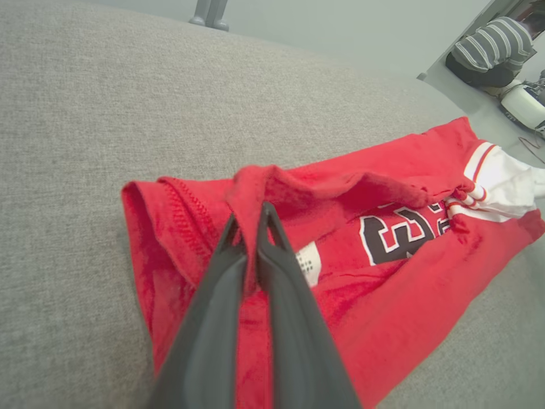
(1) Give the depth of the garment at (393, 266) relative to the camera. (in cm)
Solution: 19.6 cm
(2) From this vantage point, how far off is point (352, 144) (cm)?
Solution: 26.3 cm
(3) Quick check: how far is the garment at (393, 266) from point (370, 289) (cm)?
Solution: 2.8 cm
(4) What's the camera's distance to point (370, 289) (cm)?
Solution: 17.9 cm
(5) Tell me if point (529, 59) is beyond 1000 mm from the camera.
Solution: yes
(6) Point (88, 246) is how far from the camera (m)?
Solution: 0.113 m
